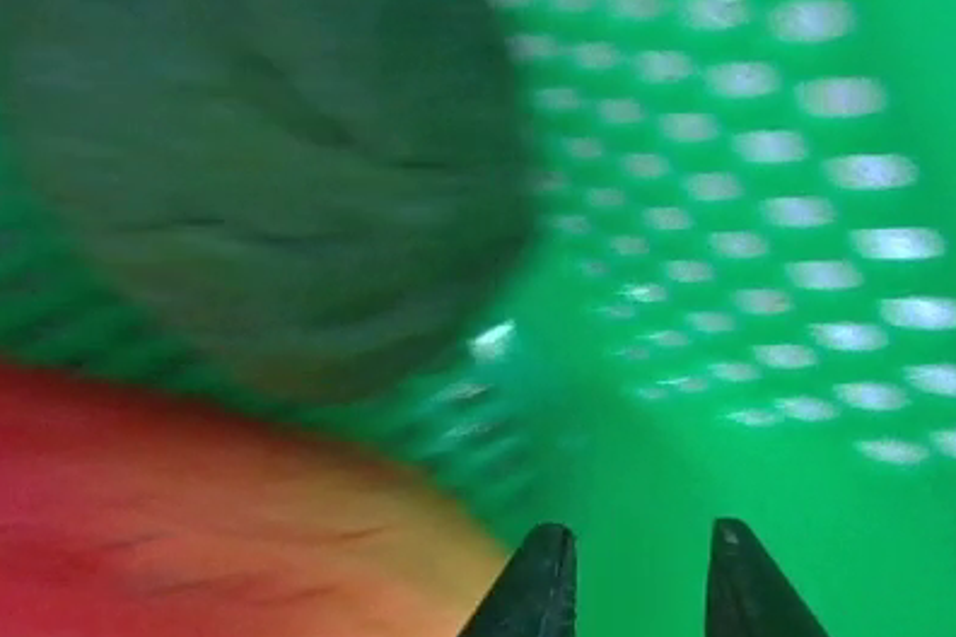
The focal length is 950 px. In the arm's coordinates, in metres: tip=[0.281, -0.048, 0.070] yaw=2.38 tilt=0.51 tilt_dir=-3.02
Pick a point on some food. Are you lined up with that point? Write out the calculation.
Food: at (114, 592)
Going straight down, the gripper lands at: (479, 384)
Gap right in the image: about -0.058 m
Gap up in the image: about -0.020 m
Image right, in the arm's axes = (cos(yaw), sin(yaw)) = (cos(2.38), sin(2.38)) = (-0.724, 0.690)
Image up, in the arm's axes = (-sin(yaw), cos(yaw)) = (-0.690, -0.724)
Move = gap right * image right + gap up * image up = -0.058 * (-0.724, 0.690) + (-0.020) * (-0.690, -0.724) = (0.056, -0.026) m
Goal = tip + move = (0.281, -0.048) + (0.056, -0.026) = (0.337, -0.074) m
Length of the move = sqrt(0.056^2 + (-0.026)^2) = 0.062 m
Lined up (within 0.02 m)? 0.062 >= 0.02, so no
